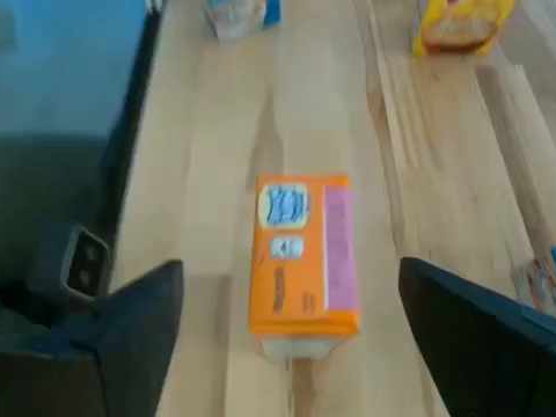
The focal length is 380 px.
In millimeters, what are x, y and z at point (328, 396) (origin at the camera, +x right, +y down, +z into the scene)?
(32, 120, 240)

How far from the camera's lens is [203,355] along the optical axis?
0.831ft

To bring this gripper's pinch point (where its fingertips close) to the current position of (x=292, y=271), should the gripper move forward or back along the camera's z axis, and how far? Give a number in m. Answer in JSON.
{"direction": "forward", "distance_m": 0.039}

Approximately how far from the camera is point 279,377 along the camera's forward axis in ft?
0.806

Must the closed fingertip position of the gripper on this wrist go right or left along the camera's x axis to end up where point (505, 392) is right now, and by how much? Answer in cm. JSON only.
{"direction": "right", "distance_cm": 3.5}

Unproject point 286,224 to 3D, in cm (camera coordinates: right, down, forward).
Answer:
(0.3, 0.7, 15.7)

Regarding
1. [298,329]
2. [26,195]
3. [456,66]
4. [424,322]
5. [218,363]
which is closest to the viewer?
[424,322]

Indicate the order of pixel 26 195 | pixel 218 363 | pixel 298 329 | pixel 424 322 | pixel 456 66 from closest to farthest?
pixel 424 322
pixel 298 329
pixel 218 363
pixel 26 195
pixel 456 66

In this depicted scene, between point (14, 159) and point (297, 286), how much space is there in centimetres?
32.4

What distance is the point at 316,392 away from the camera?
0.792ft

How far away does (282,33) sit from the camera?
39.6 centimetres

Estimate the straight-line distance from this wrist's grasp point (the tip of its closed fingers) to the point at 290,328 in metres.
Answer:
0.042

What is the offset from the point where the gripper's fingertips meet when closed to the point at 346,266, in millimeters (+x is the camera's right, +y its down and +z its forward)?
(21, 4, 40)

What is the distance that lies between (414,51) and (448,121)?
8.5 cm

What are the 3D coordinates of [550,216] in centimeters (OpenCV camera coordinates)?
(20.6, 0.6, 29.1)

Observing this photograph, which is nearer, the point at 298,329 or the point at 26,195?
the point at 298,329

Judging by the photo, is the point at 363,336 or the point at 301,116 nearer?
the point at 363,336

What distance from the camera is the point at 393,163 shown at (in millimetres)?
318

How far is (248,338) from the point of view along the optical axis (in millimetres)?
257

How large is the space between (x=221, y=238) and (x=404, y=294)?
204 millimetres

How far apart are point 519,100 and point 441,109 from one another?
6.9 centimetres

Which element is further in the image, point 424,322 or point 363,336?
point 363,336

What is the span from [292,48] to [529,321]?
36.8cm

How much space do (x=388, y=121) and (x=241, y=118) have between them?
0.435ft

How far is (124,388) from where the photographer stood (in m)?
0.065

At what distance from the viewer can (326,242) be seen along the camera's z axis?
6.03 inches

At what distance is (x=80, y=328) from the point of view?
0.063 metres
